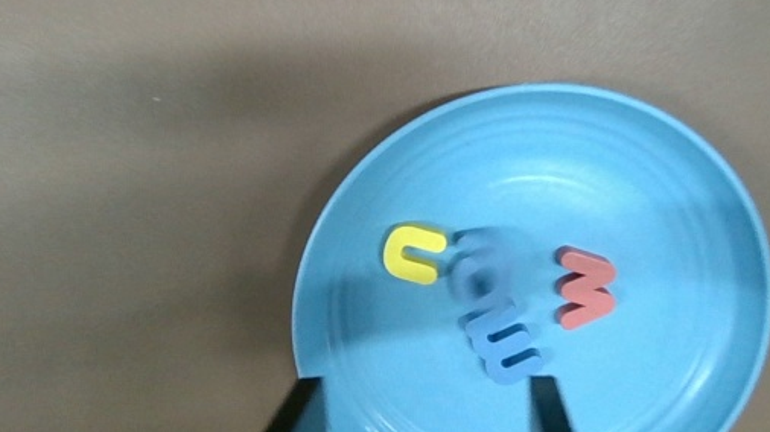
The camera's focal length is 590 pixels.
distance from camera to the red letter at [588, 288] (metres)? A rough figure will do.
0.25 metres
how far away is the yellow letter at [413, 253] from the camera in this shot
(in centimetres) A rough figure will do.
25 centimetres
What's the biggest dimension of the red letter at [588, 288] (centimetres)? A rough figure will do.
3 centimetres
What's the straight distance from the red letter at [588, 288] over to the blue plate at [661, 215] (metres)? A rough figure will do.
0.04 metres
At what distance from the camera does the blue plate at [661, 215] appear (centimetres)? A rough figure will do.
25 centimetres
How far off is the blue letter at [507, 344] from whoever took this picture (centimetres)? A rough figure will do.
26 centimetres
